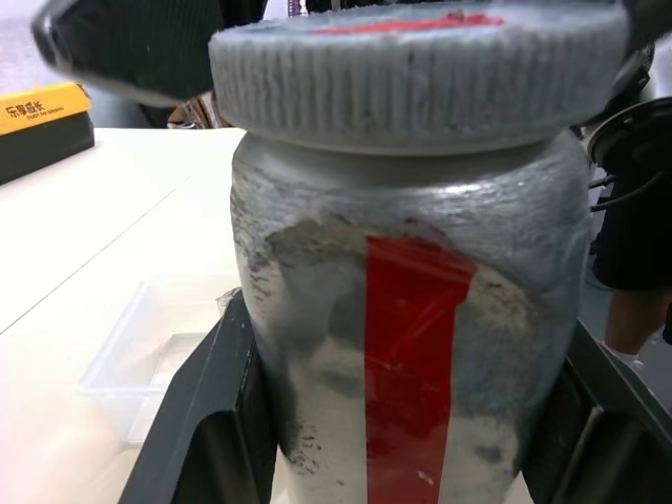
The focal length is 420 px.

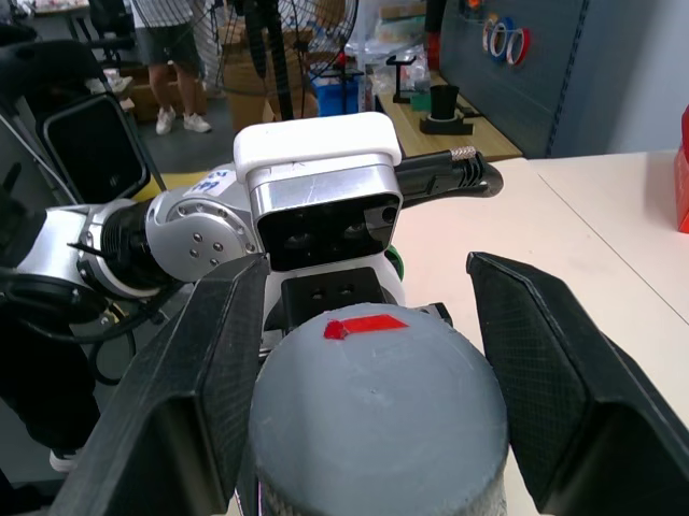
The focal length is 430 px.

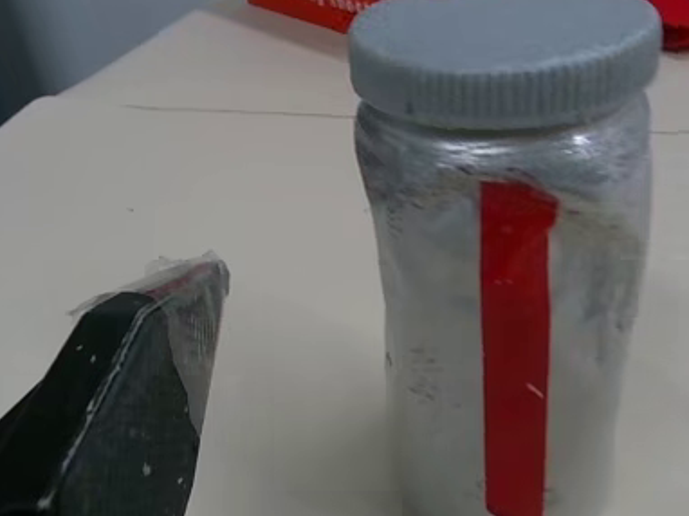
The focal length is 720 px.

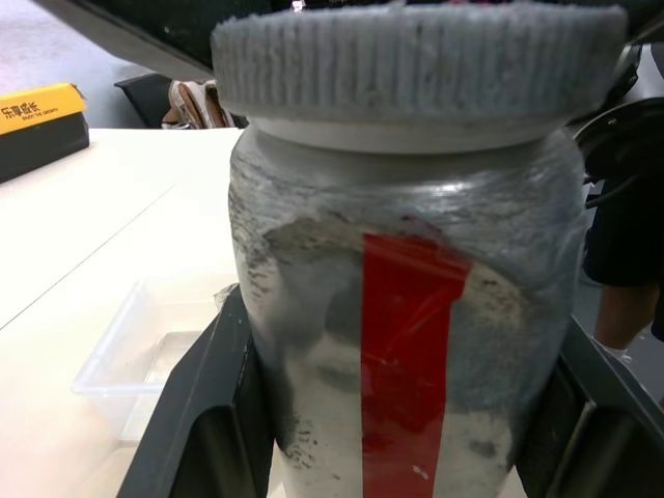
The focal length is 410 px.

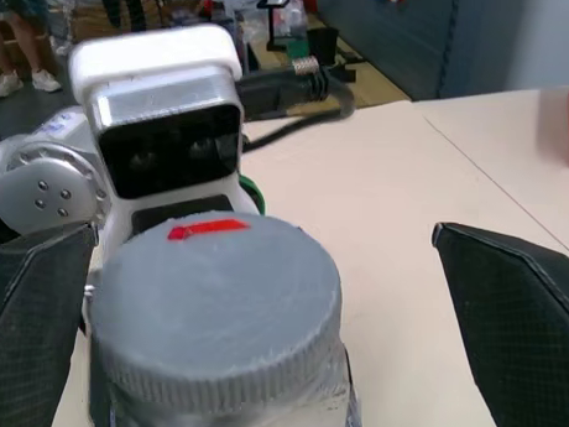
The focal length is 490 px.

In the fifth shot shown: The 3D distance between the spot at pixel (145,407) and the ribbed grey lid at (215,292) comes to 1 in.
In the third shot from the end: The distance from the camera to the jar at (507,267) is 4 in.
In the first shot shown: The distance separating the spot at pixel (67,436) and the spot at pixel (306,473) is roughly 8 in.
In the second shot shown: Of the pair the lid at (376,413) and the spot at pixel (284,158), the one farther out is the spot at pixel (284,158).
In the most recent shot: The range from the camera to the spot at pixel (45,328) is 3 in.
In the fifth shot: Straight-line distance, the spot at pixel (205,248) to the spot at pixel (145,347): 1 in.
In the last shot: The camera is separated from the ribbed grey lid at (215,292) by 3 in.
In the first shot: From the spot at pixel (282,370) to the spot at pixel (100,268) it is 13 in.
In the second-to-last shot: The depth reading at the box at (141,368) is 10 in.
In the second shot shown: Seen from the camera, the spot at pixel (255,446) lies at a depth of 3 in.
